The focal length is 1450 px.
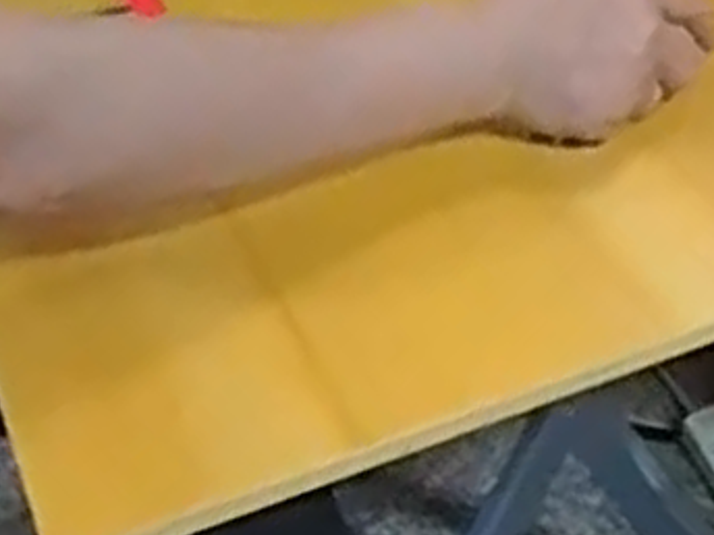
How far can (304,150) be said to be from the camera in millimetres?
670

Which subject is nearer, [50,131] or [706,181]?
[50,131]

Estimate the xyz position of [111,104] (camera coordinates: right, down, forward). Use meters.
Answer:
(-0.104, -0.069, 0.620)

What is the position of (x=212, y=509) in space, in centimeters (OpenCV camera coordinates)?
(-5.6, 9.4, 57.7)

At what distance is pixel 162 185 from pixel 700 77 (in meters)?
0.29

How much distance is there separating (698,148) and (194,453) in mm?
298

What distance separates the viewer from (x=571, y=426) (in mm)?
1267

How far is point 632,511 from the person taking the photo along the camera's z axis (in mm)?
1218

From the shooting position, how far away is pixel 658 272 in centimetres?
66.7

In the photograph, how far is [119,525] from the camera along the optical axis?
56.8 cm

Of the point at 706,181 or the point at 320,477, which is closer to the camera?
the point at 320,477

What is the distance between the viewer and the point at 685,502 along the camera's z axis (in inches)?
47.42

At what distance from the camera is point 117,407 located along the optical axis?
2.002 ft

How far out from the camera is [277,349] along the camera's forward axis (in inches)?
25.06

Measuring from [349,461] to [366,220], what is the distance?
0.424 feet

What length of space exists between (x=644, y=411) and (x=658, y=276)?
68.2cm

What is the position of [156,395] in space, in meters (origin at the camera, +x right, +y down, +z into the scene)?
(-0.084, 0.053, 0.620)

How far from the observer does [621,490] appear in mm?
1229

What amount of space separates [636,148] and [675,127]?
26 mm

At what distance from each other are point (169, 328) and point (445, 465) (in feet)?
2.11

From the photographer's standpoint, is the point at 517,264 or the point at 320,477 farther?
the point at 517,264
